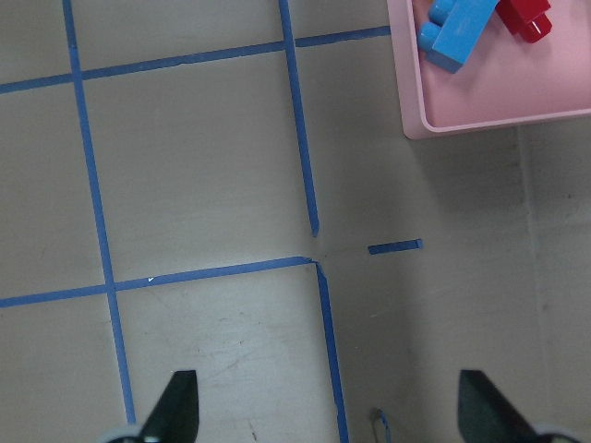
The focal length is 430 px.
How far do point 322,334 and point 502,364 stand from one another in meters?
0.21

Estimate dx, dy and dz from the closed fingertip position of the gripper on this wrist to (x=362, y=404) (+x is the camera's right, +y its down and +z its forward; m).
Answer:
(0.061, 0.149, 0.328)

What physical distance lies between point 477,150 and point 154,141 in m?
0.36

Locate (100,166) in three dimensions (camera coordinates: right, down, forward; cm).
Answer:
(-22.3, -6.4, 48.3)

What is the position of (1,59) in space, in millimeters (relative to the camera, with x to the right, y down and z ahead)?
(-335, -185, 480)

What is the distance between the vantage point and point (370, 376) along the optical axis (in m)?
0.49

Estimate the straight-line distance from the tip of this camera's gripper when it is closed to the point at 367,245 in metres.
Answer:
0.33

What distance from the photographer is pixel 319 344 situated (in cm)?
48.6

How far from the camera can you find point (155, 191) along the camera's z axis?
48.3cm

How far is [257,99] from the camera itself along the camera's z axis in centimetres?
47.7

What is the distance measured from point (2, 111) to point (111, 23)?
0.521ft

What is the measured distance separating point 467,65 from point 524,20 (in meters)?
0.07

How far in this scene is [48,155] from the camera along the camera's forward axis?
48.3 centimetres

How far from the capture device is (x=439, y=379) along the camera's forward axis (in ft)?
1.59

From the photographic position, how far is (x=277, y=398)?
0.49 m

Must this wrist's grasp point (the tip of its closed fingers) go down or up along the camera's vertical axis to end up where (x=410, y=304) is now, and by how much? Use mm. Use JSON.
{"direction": "down", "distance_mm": 34}

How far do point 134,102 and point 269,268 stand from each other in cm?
23.9

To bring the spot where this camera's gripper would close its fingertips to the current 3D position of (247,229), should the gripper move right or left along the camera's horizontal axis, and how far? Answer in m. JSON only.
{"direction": "left", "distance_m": 0.070}

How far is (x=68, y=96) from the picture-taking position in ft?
1.58

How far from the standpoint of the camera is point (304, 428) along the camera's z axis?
0.49m

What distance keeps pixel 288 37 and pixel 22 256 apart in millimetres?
390

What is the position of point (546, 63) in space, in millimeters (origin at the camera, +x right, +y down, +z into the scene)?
(272, -176, 468)
